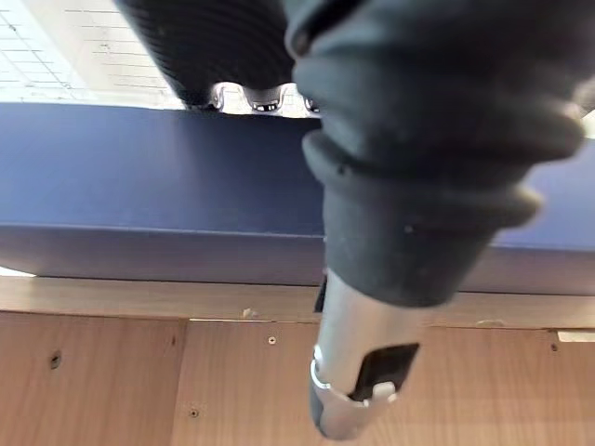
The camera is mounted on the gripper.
quick q: the folder near <138, 177> farther from cam than the spot at <260, 422>? (Y/N)
Answer: N
Camera-to-spot at <154, 130> range, in cm? Number only.
Answer: 9.2
Please report the distance between the lens and the spot at <317, 402>. I need it in cm. Number only.
Answer: 7.9
what is distance between the spot at <317, 402> and the folder near <138, 177>
I need it in cm. Number only.
Answer: 8.3
Estimate the distance from the camera to the spot at <352, 317>. I need it in cm. Number only.
Answer: 6.2
